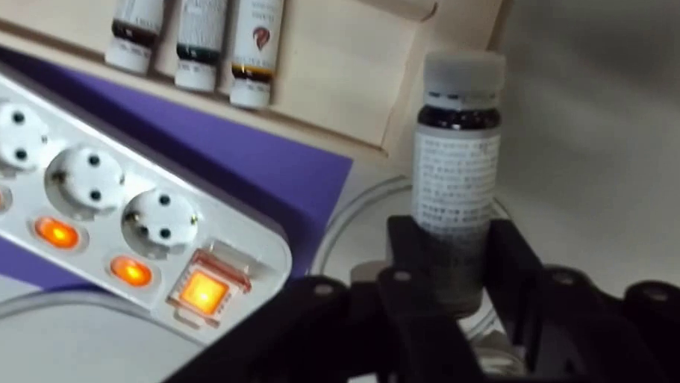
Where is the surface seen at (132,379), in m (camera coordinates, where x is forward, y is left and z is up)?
(0.348, 0.131, -0.119)

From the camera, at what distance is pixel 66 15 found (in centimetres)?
30.2

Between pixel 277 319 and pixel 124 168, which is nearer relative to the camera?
pixel 277 319

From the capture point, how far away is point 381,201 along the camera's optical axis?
352 mm

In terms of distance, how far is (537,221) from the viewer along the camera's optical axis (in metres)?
0.374

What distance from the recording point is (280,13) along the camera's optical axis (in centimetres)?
30.4

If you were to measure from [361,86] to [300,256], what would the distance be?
0.374 feet

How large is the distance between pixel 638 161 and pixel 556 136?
66mm

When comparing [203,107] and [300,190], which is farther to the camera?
[300,190]

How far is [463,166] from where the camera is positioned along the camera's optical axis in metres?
0.153

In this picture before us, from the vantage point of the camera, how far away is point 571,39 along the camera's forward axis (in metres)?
0.354

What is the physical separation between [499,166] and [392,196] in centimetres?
7.6

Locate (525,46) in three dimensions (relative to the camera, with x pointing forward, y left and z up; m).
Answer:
(0.350, -0.120, 0.093)

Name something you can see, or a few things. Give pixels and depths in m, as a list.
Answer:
- small white-labelled bottle (458, 169): 0.153 m

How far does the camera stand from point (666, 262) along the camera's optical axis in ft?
1.299

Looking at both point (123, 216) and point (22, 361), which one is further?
point (22, 361)

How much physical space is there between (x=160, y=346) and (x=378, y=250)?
150 millimetres

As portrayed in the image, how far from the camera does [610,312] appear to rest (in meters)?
0.108
